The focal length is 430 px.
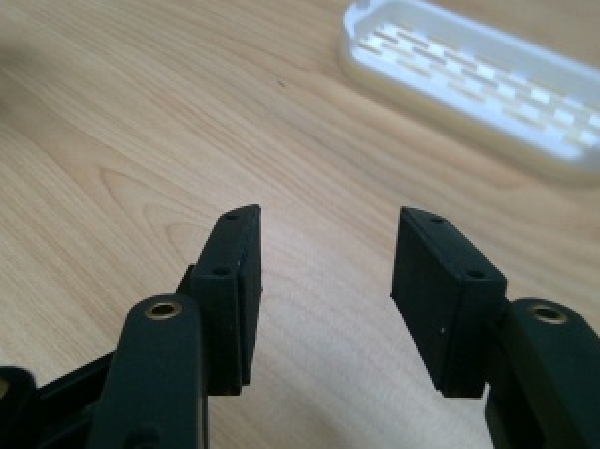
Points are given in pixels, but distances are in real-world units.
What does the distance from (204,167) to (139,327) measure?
0.140m

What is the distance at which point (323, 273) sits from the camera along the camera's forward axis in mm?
167

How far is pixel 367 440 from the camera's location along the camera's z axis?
0.428 feet

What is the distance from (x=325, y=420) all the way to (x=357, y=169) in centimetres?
11.4

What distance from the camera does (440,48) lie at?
0.254 m

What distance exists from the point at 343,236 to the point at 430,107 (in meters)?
0.095

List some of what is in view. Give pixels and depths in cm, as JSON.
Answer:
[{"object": "rack", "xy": [494, 84], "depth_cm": 23.6}]

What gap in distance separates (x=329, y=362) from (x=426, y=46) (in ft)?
0.650

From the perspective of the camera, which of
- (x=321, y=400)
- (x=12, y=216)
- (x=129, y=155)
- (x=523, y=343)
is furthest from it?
(x=129, y=155)

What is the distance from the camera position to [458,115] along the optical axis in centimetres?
21.8

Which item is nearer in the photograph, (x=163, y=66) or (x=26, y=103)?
(x=26, y=103)

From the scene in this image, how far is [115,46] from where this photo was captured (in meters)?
0.257

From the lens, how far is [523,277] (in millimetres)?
172

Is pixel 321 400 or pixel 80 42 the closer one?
pixel 321 400

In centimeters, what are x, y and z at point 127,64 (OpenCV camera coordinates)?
(-9.9, -9.2, 24.6)

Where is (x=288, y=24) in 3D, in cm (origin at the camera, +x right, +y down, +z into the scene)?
(-0.8, -13.2, 28.5)

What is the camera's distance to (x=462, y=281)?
7.4 centimetres

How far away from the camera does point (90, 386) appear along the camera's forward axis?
0.066m
